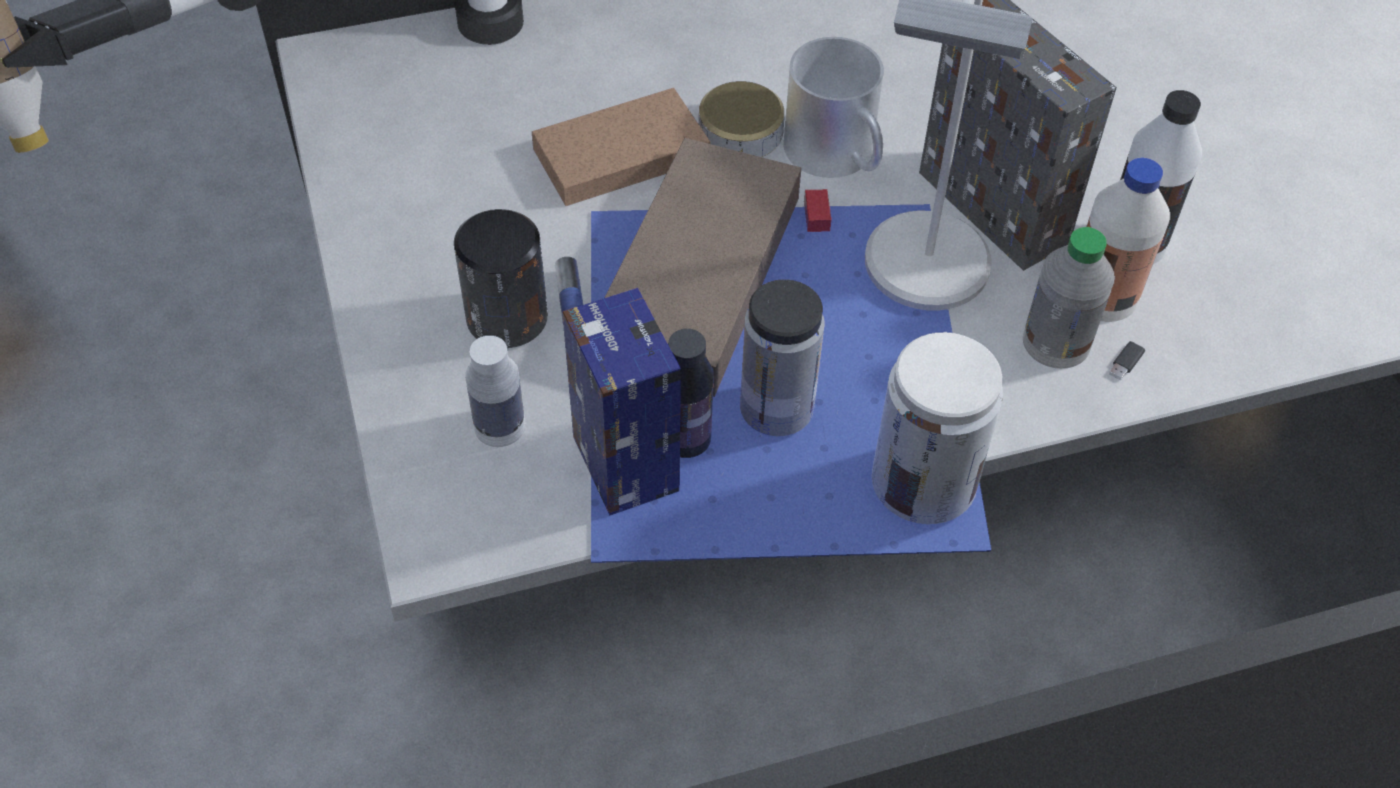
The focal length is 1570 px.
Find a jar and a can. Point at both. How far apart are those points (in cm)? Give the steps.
Jar: at (781, 357), depth ≈ 125.5 cm
Can: at (743, 117), depth ≈ 153.8 cm
Gap across the image ≈ 24.3 cm
Depth gap = 153.8 − 125.5 = 28.3 cm
Total distance = √(gap across the image² + depth gap²) = √(24.3² + 28.3²) = 37.3 cm
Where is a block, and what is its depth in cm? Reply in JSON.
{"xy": [817, 210], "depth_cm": 148.4}
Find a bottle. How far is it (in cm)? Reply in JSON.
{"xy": [693, 391], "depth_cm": 126.1}
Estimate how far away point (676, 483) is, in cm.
130.2
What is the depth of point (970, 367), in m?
1.202
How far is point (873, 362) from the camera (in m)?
1.399
